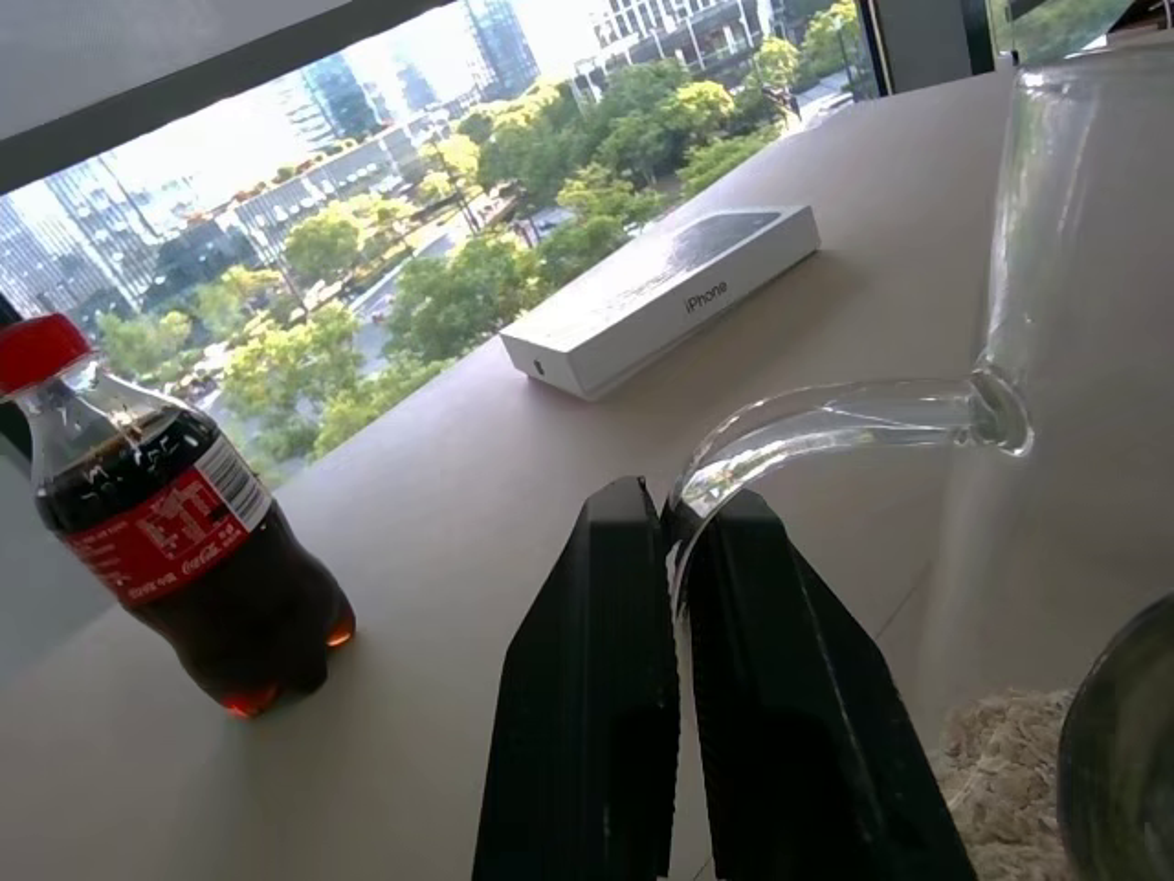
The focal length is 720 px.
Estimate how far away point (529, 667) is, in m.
0.066
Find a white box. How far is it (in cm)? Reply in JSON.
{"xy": [580, 349], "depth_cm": 36.0}
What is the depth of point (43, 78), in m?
0.431
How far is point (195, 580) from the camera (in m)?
0.224
